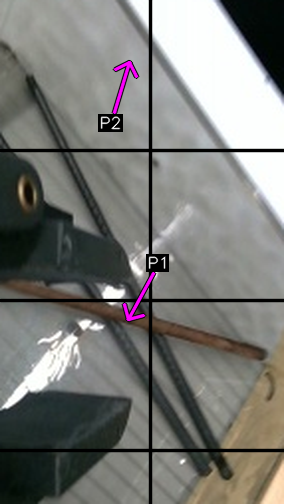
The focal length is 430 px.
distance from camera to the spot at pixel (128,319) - 22 cm.
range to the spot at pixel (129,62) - 18 cm.
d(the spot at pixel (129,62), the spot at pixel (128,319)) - 12 cm.
